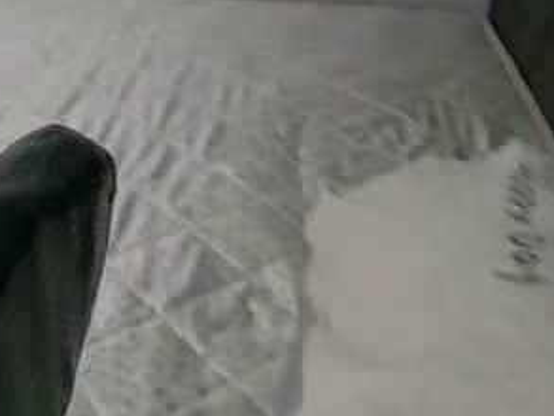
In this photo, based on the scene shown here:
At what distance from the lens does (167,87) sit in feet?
3.49

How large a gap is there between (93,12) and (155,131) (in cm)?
45.5

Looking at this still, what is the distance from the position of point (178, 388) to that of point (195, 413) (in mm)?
28

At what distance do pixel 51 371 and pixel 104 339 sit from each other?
1.950 ft

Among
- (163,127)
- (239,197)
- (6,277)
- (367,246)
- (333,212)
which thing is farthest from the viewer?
(163,127)

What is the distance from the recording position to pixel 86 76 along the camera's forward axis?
3.552 feet

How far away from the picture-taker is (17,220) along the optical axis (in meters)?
0.07

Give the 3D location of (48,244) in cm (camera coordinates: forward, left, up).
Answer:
(7.8, 2.3, -0.4)

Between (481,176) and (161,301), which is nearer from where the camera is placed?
(481,176)

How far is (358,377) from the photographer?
451 millimetres

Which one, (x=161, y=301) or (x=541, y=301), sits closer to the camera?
(x=541, y=301)

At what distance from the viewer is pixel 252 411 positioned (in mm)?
605

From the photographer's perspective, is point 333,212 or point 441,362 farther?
point 333,212

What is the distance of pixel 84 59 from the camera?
1.13 meters

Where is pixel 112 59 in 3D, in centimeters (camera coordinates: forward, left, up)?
(113.7, 24.4, 22.1)

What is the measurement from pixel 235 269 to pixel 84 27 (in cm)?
67.2

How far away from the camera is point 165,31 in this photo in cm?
124.1

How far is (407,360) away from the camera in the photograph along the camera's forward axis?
0.45 meters

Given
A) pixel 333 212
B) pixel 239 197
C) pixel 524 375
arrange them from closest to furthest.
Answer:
pixel 524 375, pixel 333 212, pixel 239 197

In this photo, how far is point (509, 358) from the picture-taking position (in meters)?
0.42

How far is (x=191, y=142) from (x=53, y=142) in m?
0.85

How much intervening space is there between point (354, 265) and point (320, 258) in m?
0.05

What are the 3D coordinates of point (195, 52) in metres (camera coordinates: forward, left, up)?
(1.169, 0.125, 0.240)
